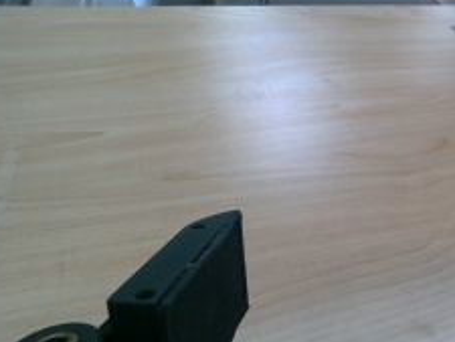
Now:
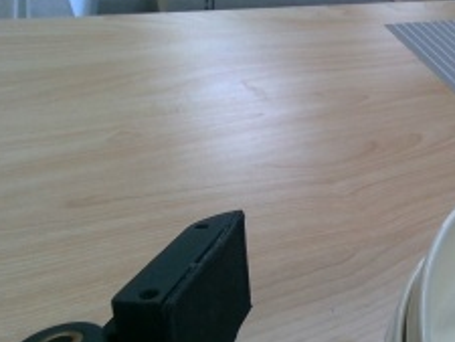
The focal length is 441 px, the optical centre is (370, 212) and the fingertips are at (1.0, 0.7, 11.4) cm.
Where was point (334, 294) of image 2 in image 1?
[412, 279]
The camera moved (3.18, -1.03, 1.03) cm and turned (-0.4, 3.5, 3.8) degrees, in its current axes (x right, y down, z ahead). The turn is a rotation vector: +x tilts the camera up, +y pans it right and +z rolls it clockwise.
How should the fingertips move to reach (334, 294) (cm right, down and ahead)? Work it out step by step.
Same point in image 1: (412, 279)
Lens distortion: small
Without the rotation = (412, 279) rotated by (0.4, -3.5, -3.8) degrees = (389, 274)
Shift in x = 389 - 334 = 55 px
Pixels from centre = 389 - 370 = 19 px
Depth = (focal length * move right - pixels from centre * move ahead) / shift = (441 * 3.18 - 19 * 1.03) / 55 = (1402.38 - 19.57) / 55 = 1382.81 / 55 = 25.1 cm
Right of the camera = (x - centre x) * depth / focal length = (334 - 370) * 25.1 / 441 = -2.0 cm
Down from the camera = (y - centre y) * depth / focal length = (294 - 212) * 25.1 / 441 = 4.7 cm
From the fingertips = (right, down, depth) - fingertips = (-2.0, 4.7, 25.1) - (1.0, 0.7, 11.4) = (-3.0, 4.0, 13.7) cm
Would the fingertips close on that exact spot? no
